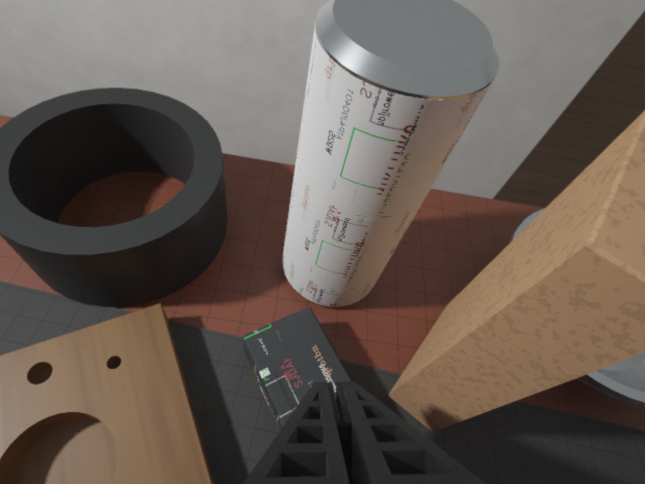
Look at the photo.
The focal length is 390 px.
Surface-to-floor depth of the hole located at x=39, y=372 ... 7 mm
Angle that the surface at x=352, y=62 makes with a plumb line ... 44°
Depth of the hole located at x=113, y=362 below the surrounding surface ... 10 mm
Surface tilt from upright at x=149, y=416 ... 90°
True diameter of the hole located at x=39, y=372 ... 9 mm
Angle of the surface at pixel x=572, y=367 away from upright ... 0°
